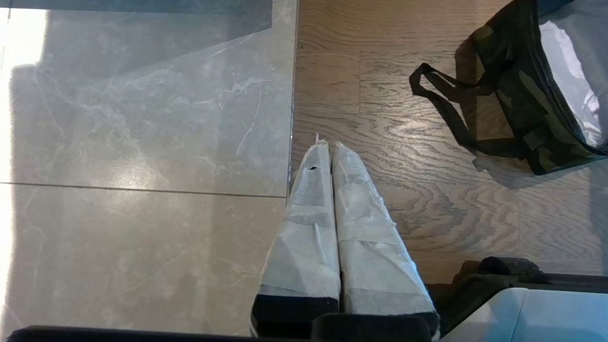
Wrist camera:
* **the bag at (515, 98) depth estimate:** 61 cm
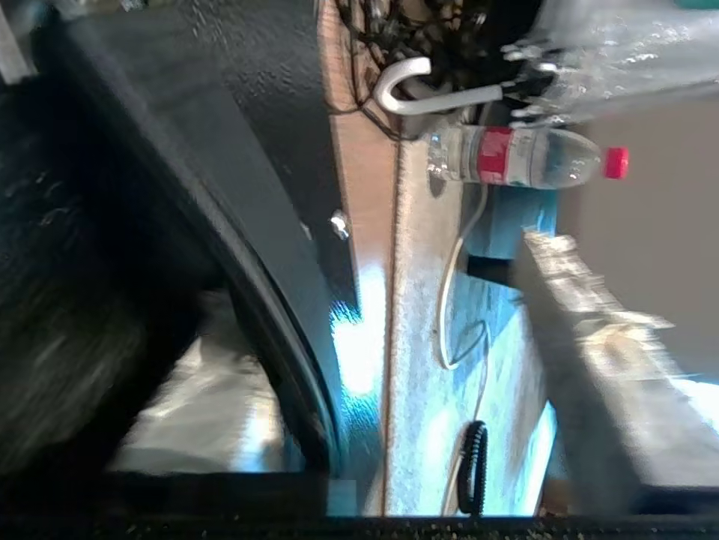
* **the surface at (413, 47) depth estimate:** 41 cm
